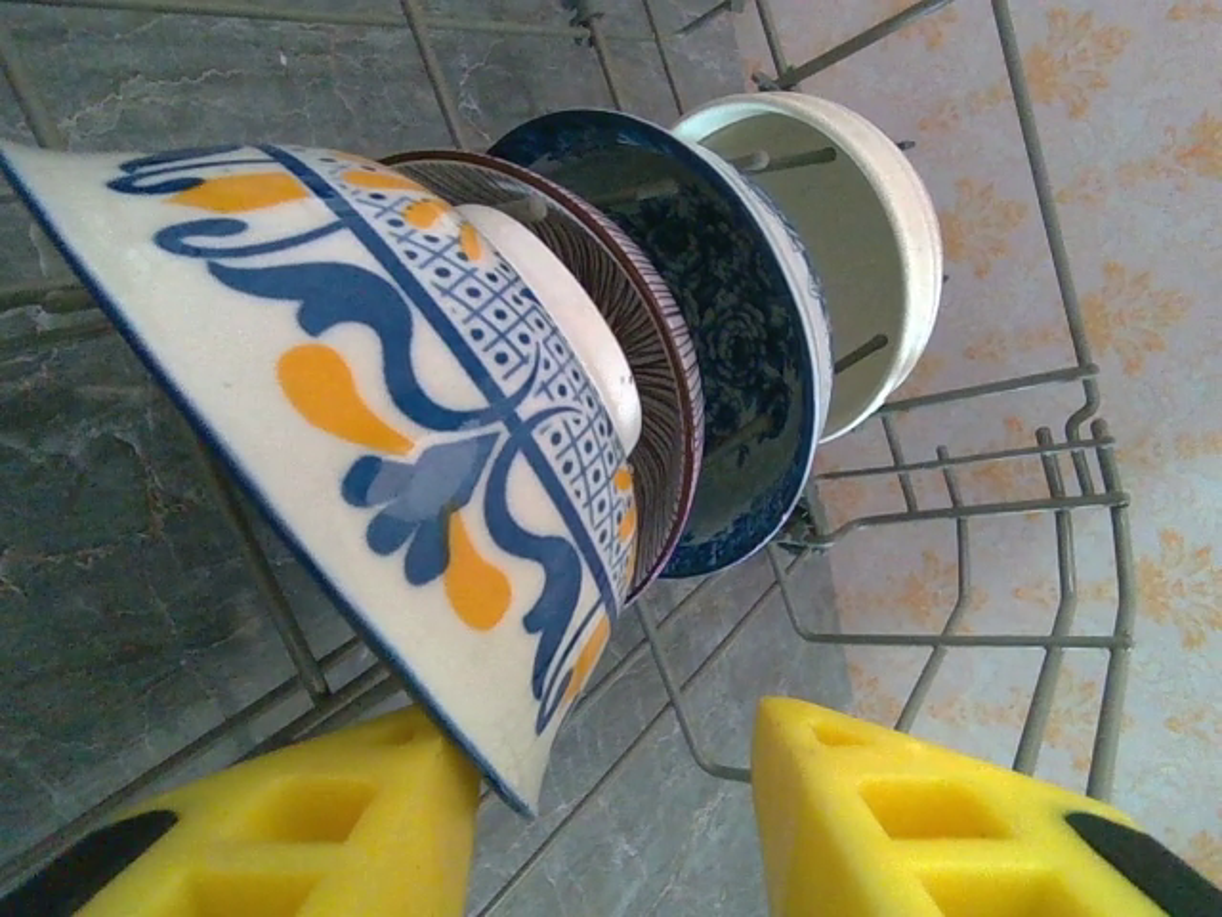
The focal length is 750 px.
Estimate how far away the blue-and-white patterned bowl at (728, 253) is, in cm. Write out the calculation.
Actual span ≈ 9.7 cm
Opposite edges: (612, 110), (780, 524)
Apparent span = sqrt((780 - 612)^2 + (524 - 110)^2) = 447 px
Distance = focal length * actual span / apparent span = 750 * 9.7 / 447 = 16.3 cm
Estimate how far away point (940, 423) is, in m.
0.455
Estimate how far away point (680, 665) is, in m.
0.322
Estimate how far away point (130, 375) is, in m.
0.184
